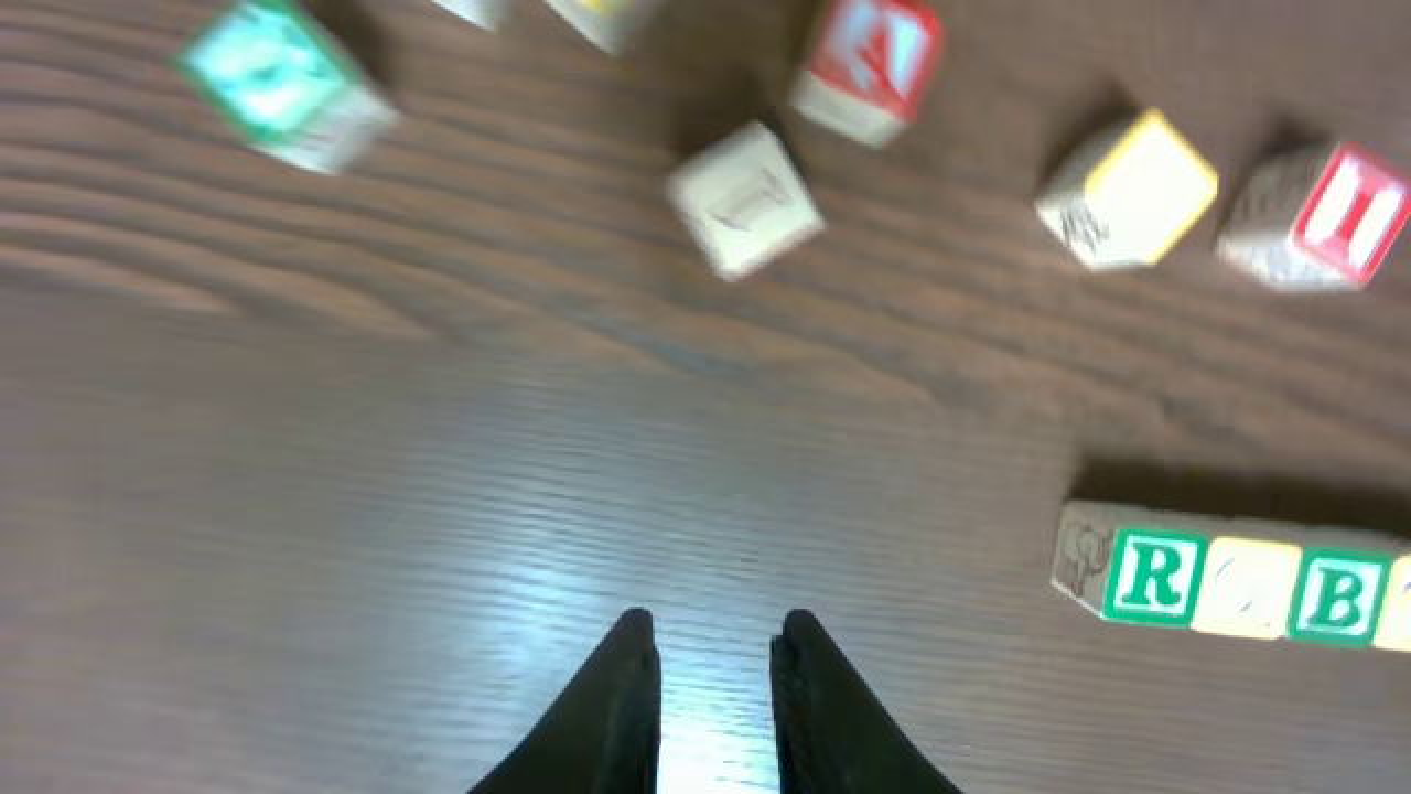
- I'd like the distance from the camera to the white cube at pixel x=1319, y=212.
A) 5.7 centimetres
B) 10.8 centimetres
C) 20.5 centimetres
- C
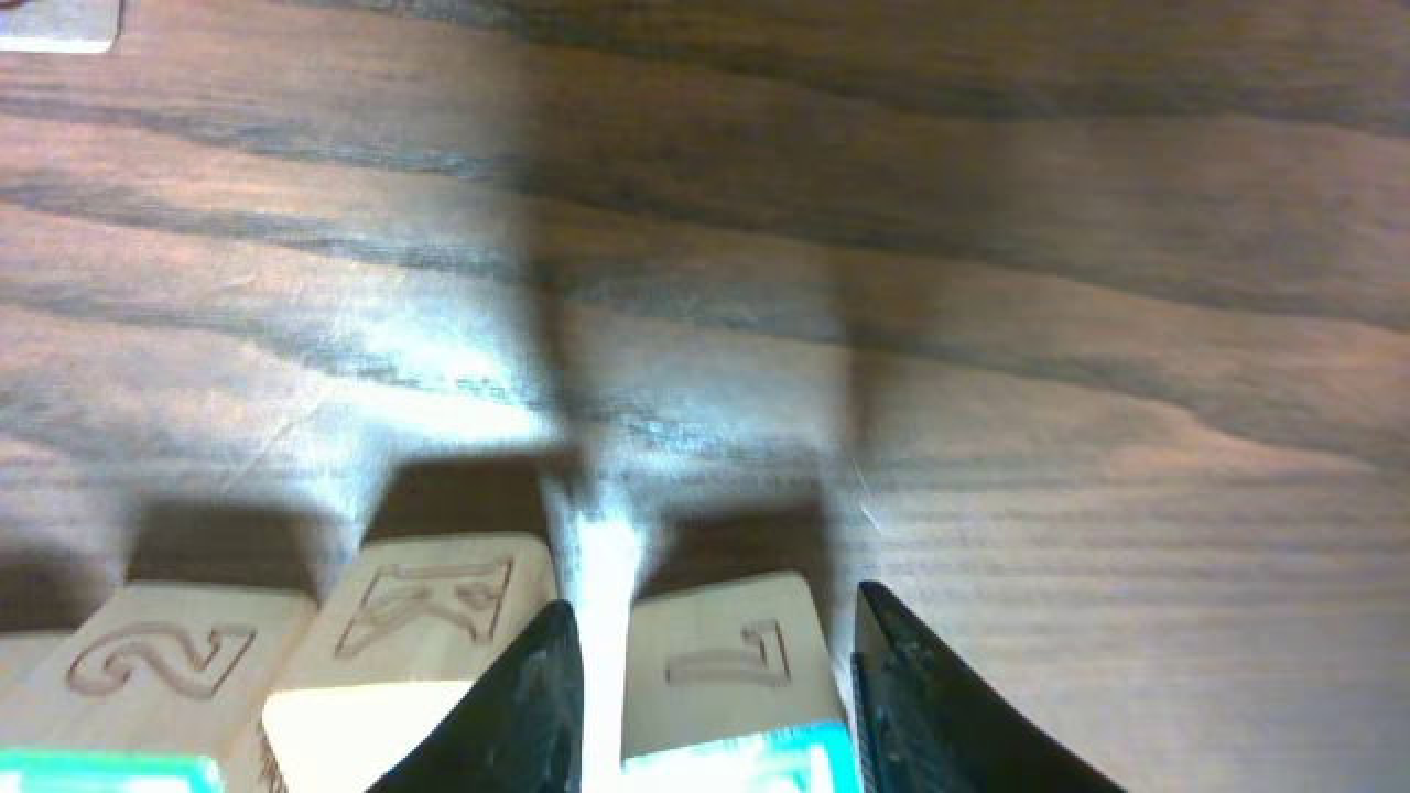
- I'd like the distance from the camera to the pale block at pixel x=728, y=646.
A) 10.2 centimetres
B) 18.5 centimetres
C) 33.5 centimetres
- A
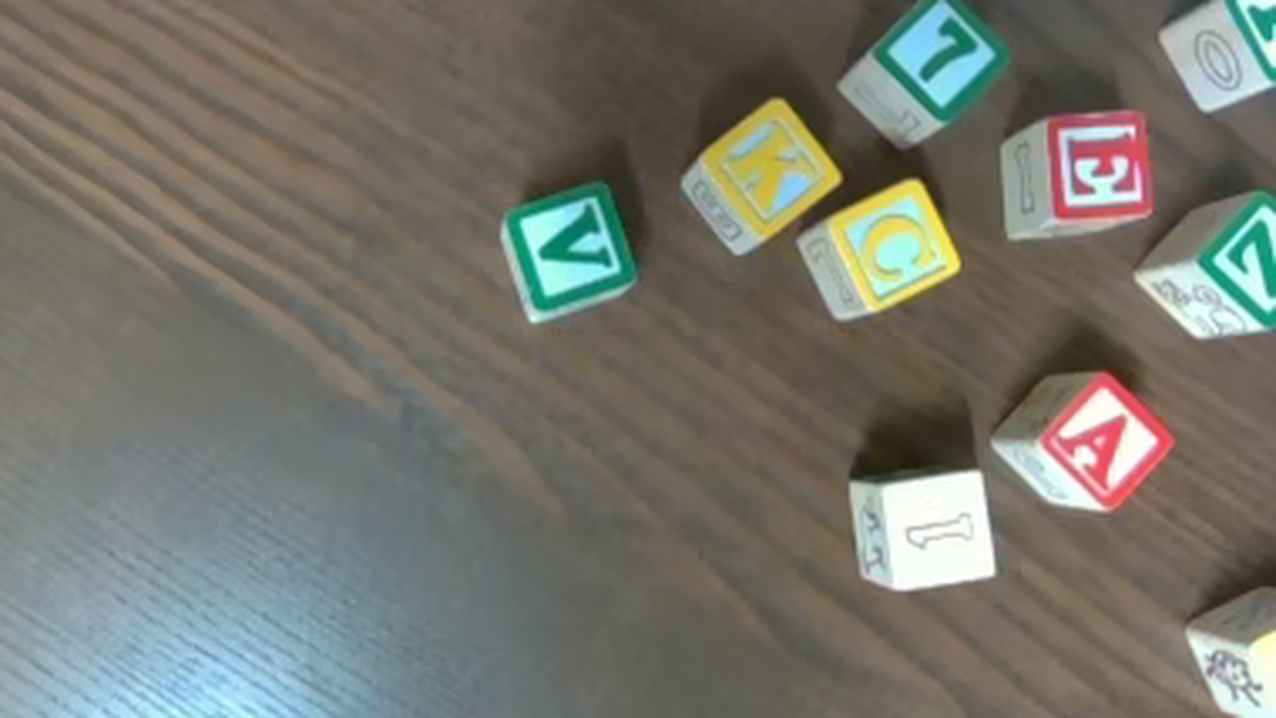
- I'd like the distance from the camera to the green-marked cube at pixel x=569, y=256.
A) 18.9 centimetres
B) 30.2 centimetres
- B
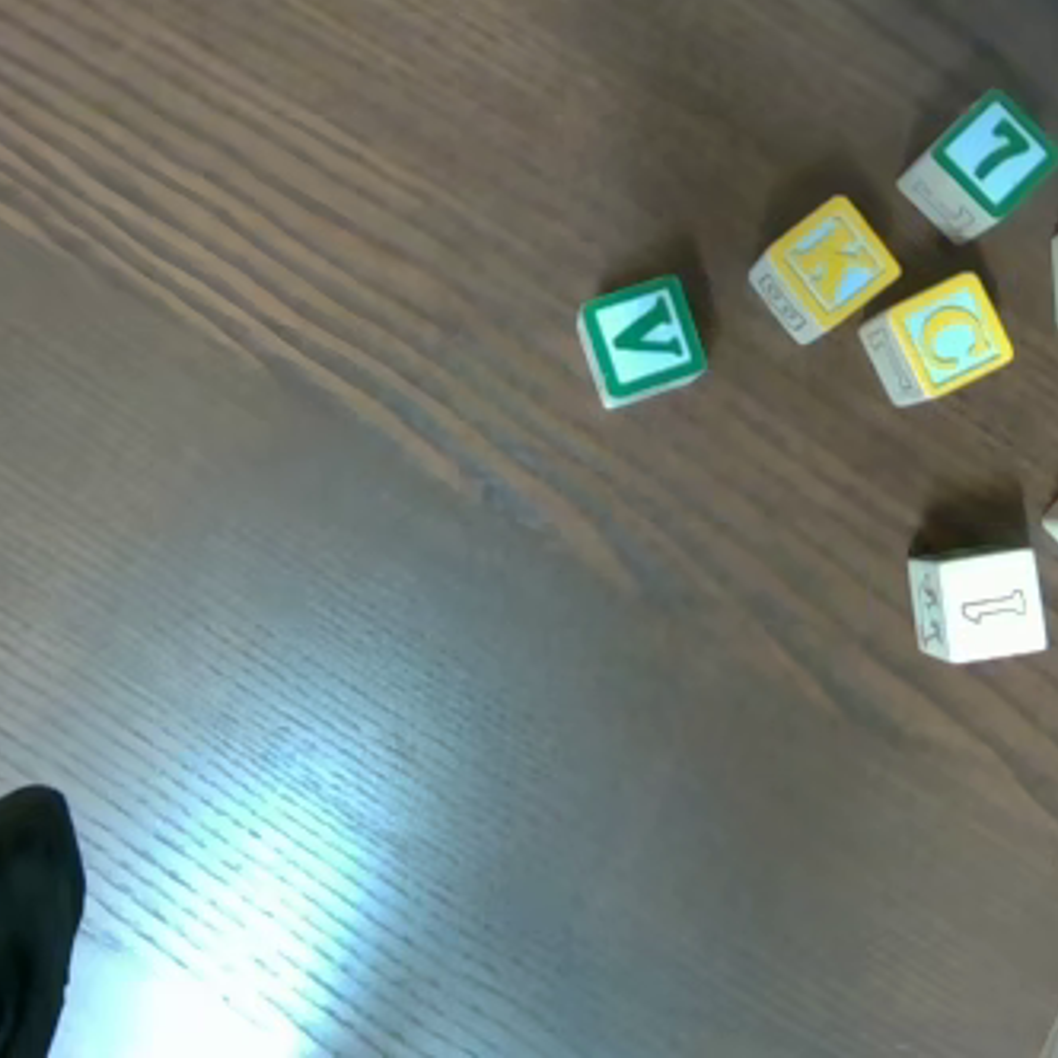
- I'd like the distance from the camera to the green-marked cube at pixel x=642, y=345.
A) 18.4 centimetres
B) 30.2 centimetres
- B
